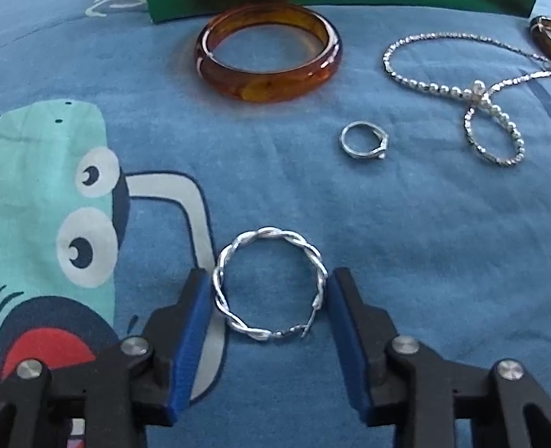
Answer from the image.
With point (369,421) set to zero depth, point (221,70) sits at 84mm.
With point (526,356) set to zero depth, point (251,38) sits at 78mm.
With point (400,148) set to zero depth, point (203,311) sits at -40mm.
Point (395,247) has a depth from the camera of 126mm.
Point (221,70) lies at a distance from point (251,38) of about 42mm.
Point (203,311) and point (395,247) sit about 70mm from each other.
